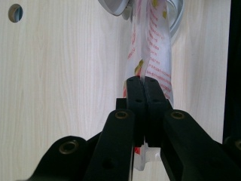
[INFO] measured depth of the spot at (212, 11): 30.9 centimetres
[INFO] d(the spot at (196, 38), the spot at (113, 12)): 18.4 centimetres
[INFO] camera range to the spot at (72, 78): 40.3 centimetres
